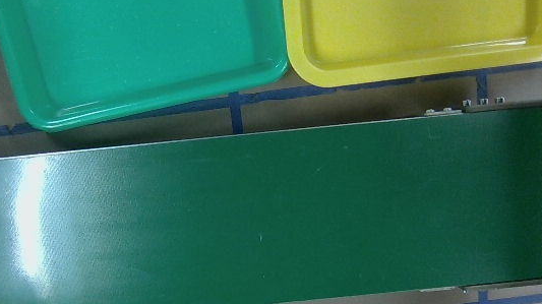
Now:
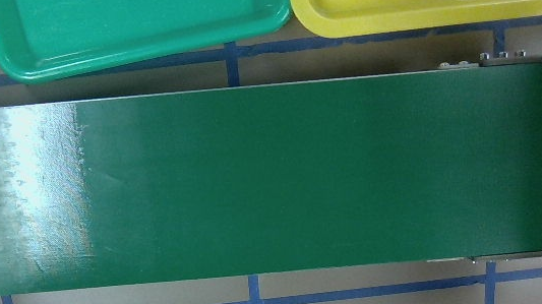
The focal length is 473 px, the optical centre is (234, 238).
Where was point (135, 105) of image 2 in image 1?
[148, 152]
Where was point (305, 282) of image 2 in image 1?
out of view
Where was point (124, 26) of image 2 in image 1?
[137, 78]
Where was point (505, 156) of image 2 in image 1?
[489, 193]
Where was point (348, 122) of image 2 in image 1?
[342, 164]
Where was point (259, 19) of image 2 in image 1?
[260, 71]
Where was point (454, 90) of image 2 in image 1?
[439, 135]
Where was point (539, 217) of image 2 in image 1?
[524, 248]
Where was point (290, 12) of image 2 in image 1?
[288, 65]
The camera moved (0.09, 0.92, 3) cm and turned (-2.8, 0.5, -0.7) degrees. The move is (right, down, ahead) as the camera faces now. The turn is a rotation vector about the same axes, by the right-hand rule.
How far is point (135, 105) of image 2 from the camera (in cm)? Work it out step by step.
In image 1: (148, 152)
Lens distortion: small
Without the rotation = (148, 152) rotated by (2.8, -0.5, 0.7) degrees = (144, 127)
Parallax in y = 127 - 105 = 22 px
Pixels from centre = 127 - 238 = -111 px
Depth = (focal length · move down - pixels from centre · move ahead) / parallax = (473 · 0.92 - (-111) · 3) / 22 = (435.16 - (-333)) / 22 = 768.16 / 22 = 34.9 cm
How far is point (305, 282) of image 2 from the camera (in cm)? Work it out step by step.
In image 1: out of view, so can't triangulate
Depth by eye ≈ 47.1 cm
